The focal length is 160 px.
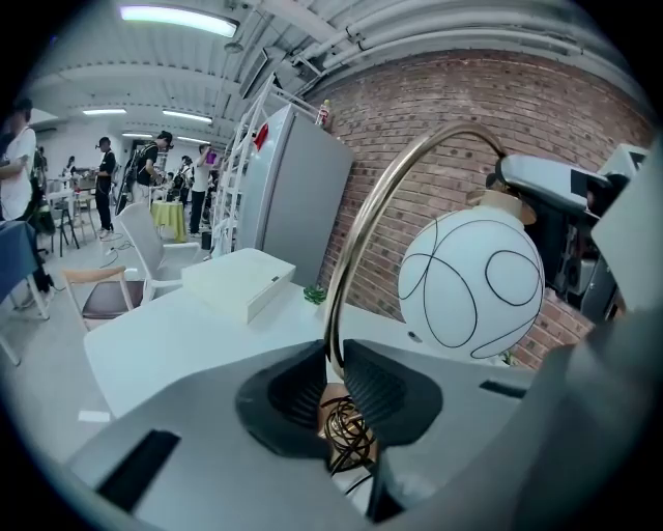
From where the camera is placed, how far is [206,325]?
292mm

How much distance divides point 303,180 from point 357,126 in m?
0.76

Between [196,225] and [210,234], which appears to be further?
[196,225]

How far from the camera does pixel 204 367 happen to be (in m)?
0.20

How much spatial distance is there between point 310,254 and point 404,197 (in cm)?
72.5

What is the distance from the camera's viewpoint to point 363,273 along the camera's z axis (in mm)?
1056

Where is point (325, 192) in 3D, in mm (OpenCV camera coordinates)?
(-49, -471, 964)

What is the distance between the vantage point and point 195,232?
2581 millimetres

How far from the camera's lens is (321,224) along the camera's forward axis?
3.492ft

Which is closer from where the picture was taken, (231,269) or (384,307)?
(231,269)

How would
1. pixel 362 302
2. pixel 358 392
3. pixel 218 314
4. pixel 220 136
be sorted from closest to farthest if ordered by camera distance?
pixel 358 392 → pixel 218 314 → pixel 362 302 → pixel 220 136

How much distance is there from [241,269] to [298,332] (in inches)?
11.27

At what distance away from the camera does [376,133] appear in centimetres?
90.7

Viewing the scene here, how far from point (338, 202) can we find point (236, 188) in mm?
800

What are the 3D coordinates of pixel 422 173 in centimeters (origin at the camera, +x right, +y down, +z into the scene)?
(49.8, -51.0, 73.5)

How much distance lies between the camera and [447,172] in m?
0.64

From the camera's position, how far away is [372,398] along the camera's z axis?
0.229ft

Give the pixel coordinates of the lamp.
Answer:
[471, 274]
